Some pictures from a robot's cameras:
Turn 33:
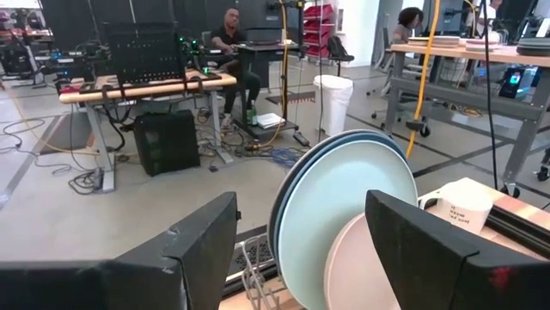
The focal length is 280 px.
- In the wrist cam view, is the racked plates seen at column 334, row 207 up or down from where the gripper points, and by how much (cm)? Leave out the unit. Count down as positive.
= +14.8
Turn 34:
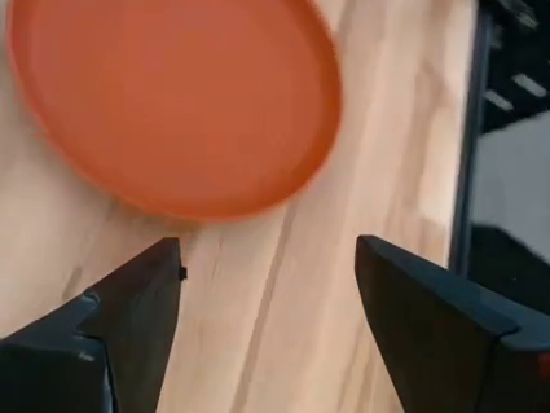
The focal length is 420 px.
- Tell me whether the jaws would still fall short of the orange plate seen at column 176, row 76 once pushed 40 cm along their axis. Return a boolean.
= False
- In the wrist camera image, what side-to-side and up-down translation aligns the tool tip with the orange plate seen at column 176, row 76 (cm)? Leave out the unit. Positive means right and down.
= -4.4, -2.8
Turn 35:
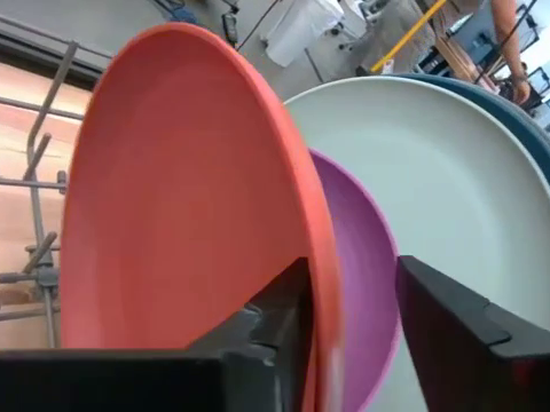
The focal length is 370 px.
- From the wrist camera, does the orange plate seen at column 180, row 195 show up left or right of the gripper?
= left
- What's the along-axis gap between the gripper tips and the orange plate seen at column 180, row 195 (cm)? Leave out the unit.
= 7.3
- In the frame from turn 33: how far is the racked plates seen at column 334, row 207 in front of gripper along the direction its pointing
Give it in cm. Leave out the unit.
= 25.7
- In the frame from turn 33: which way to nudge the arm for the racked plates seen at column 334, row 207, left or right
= right
